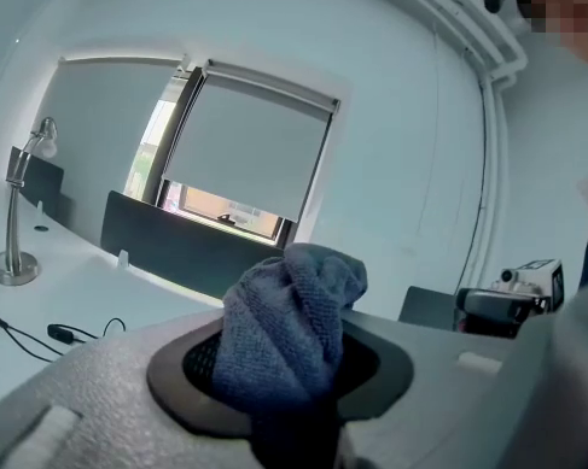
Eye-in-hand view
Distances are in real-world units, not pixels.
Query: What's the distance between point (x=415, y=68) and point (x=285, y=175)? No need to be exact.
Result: 101 centimeters
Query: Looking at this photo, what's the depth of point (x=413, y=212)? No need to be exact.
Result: 77 centimeters
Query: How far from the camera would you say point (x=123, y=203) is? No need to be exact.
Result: 51 centimeters
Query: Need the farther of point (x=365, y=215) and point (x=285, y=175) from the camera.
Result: point (x=285, y=175)
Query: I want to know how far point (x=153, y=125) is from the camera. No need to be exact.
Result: 69 centimeters
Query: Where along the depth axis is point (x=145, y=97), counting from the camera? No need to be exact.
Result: 61 centimeters
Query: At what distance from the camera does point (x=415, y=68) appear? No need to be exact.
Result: 69 centimeters
